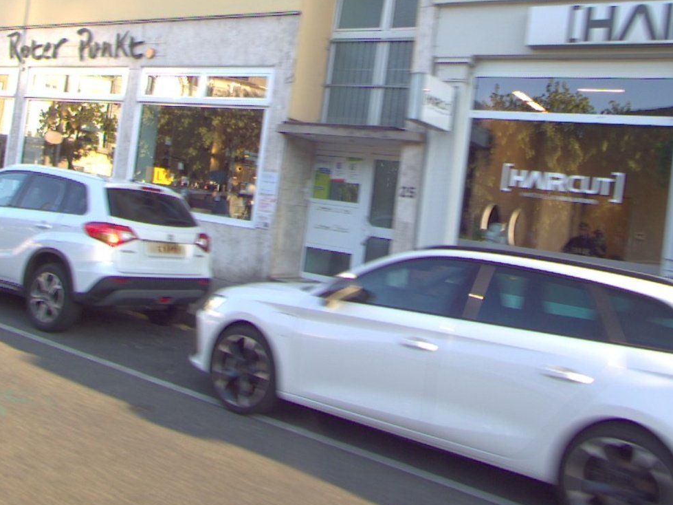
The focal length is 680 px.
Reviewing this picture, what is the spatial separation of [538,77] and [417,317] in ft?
18.5

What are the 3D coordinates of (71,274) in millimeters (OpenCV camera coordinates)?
(-2620, 203, 6811)

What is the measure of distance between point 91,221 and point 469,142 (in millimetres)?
5170

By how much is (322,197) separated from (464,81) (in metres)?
3.34

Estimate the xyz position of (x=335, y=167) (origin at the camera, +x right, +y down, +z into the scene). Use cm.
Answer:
(-2, -138, 1138)

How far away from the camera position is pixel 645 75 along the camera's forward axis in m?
8.16

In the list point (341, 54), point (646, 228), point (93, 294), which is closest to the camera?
point (93, 294)

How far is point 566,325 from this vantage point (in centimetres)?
380

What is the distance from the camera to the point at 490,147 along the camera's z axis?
374 inches

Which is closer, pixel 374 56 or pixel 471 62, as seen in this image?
pixel 471 62

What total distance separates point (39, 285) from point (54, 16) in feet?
30.5

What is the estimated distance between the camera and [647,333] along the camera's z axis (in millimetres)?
3719

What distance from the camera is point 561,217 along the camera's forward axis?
13457 millimetres

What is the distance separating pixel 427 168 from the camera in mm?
9560

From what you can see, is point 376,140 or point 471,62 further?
point 376,140

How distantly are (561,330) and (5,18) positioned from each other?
1527cm

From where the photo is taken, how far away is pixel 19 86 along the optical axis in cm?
1486

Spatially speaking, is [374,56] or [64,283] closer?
[64,283]

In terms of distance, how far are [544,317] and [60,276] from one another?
16.0ft

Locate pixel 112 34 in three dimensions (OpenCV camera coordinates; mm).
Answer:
(-4404, -4135, 13225)

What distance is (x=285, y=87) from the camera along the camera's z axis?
10883 millimetres

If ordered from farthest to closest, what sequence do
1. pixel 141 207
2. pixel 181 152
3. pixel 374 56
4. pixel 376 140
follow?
1. pixel 181 152
2. pixel 374 56
3. pixel 376 140
4. pixel 141 207

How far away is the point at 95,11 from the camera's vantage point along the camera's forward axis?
13515 millimetres
